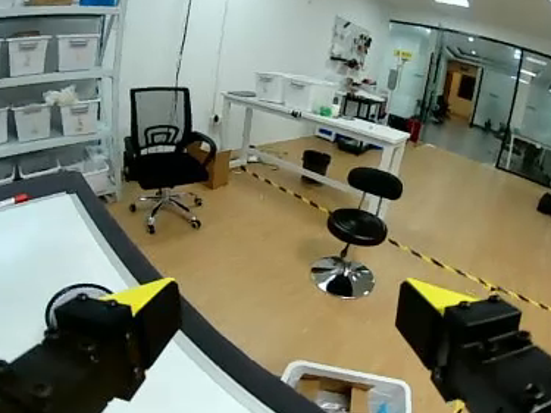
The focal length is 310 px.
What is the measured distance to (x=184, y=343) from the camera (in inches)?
14.11

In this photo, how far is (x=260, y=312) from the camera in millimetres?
1453

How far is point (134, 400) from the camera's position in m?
0.268

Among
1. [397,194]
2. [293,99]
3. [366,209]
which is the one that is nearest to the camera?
[397,194]

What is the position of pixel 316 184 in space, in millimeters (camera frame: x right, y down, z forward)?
(393, -209, 2938)

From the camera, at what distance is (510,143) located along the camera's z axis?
14.771 feet

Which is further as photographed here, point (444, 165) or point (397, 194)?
point (444, 165)

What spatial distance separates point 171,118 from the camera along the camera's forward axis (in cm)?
200.6

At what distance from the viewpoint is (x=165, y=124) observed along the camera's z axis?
1982 mm

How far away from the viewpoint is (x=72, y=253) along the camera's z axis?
18.13 inches

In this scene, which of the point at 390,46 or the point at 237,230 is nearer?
the point at 237,230

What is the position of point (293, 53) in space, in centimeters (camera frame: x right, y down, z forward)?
(21.6, -189.5, 351.9)

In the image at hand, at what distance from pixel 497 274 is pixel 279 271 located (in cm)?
159.6

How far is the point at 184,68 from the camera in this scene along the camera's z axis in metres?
2.541

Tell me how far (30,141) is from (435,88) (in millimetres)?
6011

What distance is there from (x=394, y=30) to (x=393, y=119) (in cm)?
187.2

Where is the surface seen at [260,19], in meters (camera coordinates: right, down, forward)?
(-0.172, -2.025, 2.938)

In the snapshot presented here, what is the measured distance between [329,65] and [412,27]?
239.0 centimetres

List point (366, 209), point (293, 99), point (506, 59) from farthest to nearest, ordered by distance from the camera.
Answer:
point (506, 59), point (293, 99), point (366, 209)

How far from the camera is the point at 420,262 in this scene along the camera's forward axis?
1.938 meters

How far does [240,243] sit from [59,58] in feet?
5.490

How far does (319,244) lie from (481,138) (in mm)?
4702

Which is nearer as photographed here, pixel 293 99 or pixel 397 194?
pixel 397 194
